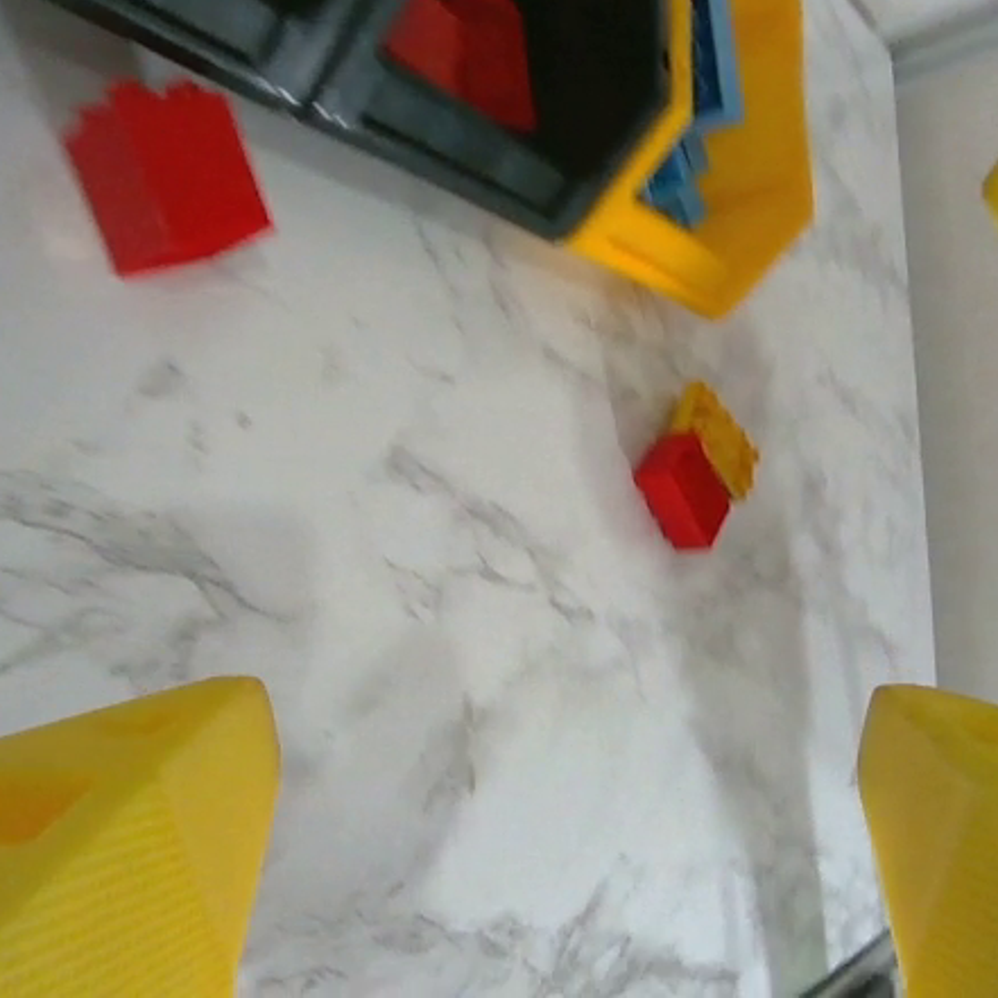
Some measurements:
Q: Reading the image from its top edge downward, does the yellow lego seen at (702,415) come before the red lego seen at (159,159)?
A: No.
Q: To make the red lego seen at (159,159)'s bounding box enclose the yellow lego seen at (702,415) as well, do you extend it on the left or right side?
A: Right.
Q: Is the yellow lego seen at (702,415) farther from the right or left edge of the photo?
A: Left.
Q: Which direction of camera yaw, left or right, would bring the red lego seen at (159,159) closer to the middle of the image?
A: Left.
Q: Scanning this image left to right, as in English, would you reach the yellow bin seen at (756,188) before or after the centre?
A: After.
